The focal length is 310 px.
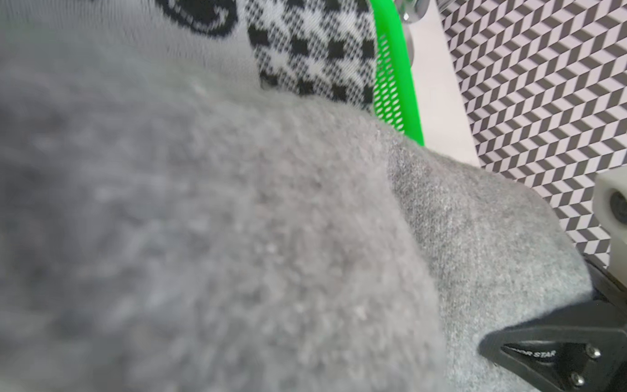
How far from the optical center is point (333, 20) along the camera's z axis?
0.316 metres

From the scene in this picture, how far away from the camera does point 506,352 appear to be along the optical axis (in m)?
0.166

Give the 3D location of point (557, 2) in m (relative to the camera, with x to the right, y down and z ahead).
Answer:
(0.467, -0.346, 0.512)

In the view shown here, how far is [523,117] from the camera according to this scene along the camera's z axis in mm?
581

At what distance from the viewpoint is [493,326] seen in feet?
0.522

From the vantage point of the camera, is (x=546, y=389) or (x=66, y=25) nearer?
(x=546, y=389)

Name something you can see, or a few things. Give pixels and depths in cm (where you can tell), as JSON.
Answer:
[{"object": "scarf", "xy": [235, 229]}, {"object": "basket", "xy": [390, 39], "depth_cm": 36.2}]

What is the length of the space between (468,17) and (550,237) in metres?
0.663

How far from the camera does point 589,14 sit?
48.0 cm

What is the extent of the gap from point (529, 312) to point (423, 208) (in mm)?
84

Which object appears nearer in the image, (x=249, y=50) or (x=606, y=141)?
(x=249, y=50)

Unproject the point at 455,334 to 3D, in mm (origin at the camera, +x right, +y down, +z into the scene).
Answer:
(76, 68, 158)

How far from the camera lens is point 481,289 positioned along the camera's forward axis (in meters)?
0.155

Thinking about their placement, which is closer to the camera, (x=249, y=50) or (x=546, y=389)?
(x=546, y=389)

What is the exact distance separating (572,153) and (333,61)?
1.687 feet

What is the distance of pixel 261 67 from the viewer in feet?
0.933

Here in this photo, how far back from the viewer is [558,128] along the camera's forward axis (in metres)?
0.534

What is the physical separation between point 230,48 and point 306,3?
9.6cm
